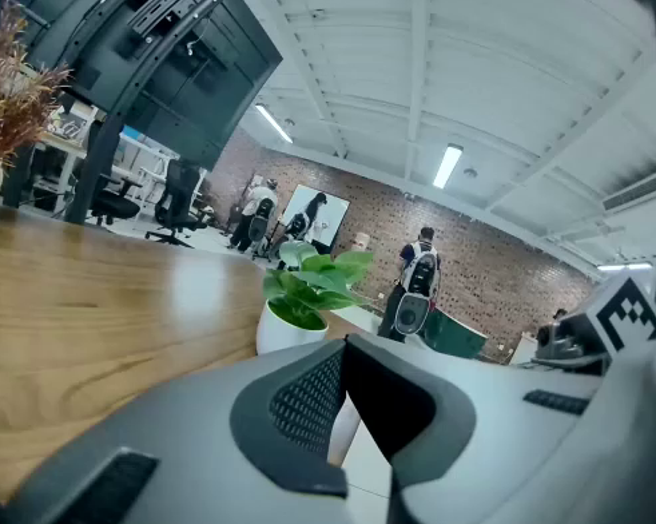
farther of the spot at (202, 108) and the spot at (453, 79): The spot at (453, 79)
the spot at (201, 308) depth value: 0.32m
the spot at (524, 251) distance from viewpoint: 3.16m
estimated depth of the spot at (489, 115): 1.54m
distance from camera to the spot at (392, 253): 3.68m
the spot at (421, 167) z distance from camera: 3.20m
estimated 3D distance, the spot at (392, 253) to the spot at (202, 108): 3.57m
the spot at (421, 167) ↔ the spot at (453, 79) distance: 1.90m
